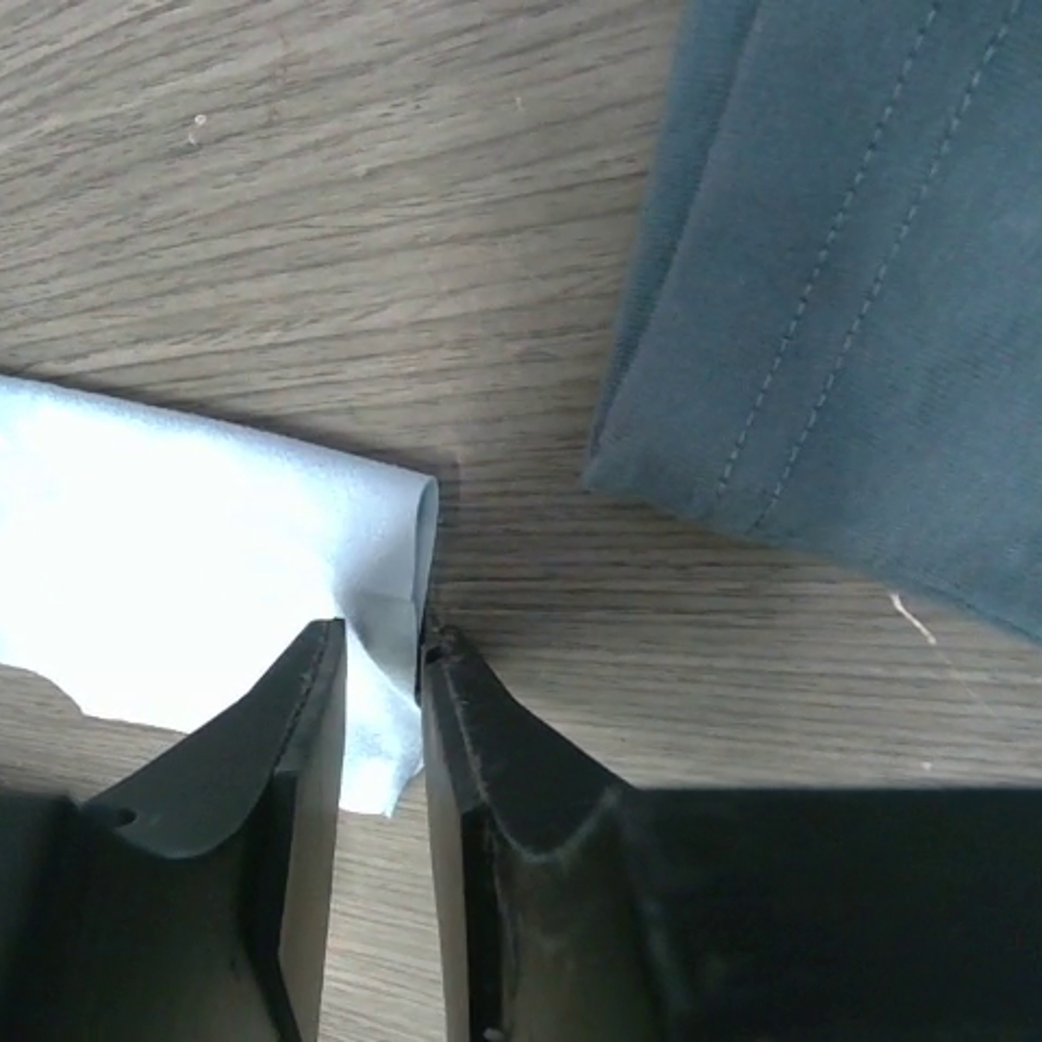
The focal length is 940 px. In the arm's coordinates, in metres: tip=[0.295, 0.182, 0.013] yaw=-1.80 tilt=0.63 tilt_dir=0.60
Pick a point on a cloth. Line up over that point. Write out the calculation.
Cloth: at (161, 532)
Spot straight below the gripper: (386, 637)
Gap right in the picture ≈ -0.044 m
Gap up in the picture ≈ 0.009 m
Picture right, in the arm's axes = (cos(yaw), sin(yaw)) = (cos(-1.80), sin(-1.80)) = (-0.227, -0.974)
Picture up, in the arm's axes = (-sin(yaw), cos(yaw)) = (0.974, -0.227)
Move = gap right * picture right + gap up * picture up = -0.044 * (-0.227, -0.974) + 0.009 * (0.974, -0.227) = (0.019, 0.041) m
New position = tip + move = (0.295, 0.182) + (0.019, 0.041) = (0.314, 0.223) m
Distance to move = sqrt(0.019^2 + 0.041^2) = 0.045 m
Lined up before the move (within 0.02 m)? 0.045 >= 0.02, so no
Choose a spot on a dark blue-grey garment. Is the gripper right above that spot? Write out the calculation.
Dark blue-grey garment: at (967, 380)
Spot straight below the gripper: (386, 637)
Gap right in the picture ≈ 0.070 m
Gap up in the picture ≈ 0.054 m
Picture right, in the arm's axes = (cos(yaw), sin(yaw)) = (cos(-1.80), sin(-1.80)) = (-0.227, -0.974)
Picture up, in the arm's axes = (-sin(yaw), cos(yaw)) = (0.974, -0.227)
Move = gap right * picture right + gap up * picture up = 0.070 * (-0.227, -0.974) + 0.054 * (0.974, -0.227) = (0.037, -0.080) m
New position = tip + move = (0.295, 0.182) + (0.037, -0.080) = (0.332, 0.102) m
Distance to move = sqrt(0.037^2 + (-0.080)^2) = 0.088 m
Lined up (within 0.02 m)? 0.088 >= 0.02, so no
